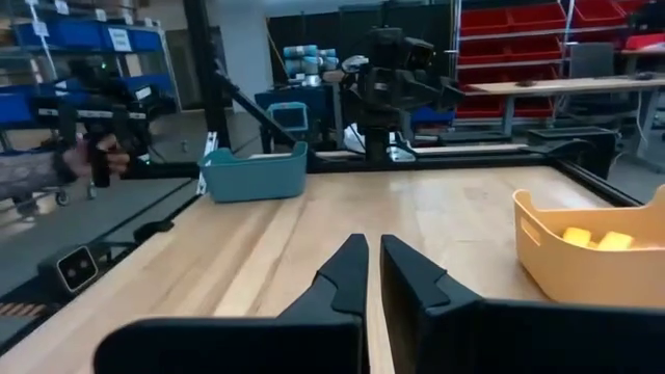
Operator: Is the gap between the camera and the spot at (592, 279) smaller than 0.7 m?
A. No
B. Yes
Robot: B
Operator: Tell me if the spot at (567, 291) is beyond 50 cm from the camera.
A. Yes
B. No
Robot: B
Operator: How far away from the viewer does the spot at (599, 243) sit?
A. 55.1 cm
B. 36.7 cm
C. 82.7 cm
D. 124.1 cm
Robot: B
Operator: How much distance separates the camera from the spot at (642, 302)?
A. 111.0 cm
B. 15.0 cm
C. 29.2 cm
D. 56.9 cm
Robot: C
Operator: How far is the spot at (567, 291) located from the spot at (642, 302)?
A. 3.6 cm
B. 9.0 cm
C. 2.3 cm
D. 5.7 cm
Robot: D
